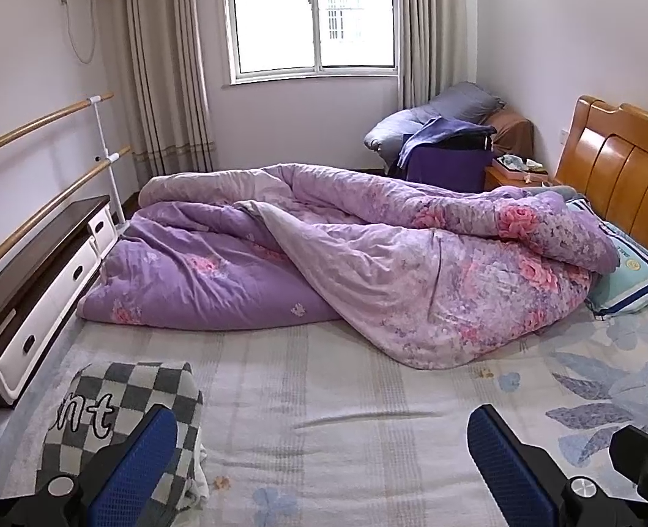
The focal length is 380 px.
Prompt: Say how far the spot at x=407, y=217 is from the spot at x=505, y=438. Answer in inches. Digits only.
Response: 43.5

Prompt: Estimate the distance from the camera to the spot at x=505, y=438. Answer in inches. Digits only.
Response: 3.2

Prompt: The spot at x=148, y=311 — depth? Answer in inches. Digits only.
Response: 37.2

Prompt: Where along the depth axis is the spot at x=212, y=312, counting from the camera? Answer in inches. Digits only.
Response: 37.0

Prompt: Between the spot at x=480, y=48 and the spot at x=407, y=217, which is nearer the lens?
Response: spot at x=407, y=217

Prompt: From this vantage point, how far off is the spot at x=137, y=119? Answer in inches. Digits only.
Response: 114.5

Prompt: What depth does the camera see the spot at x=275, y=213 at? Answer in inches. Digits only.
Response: 43.3

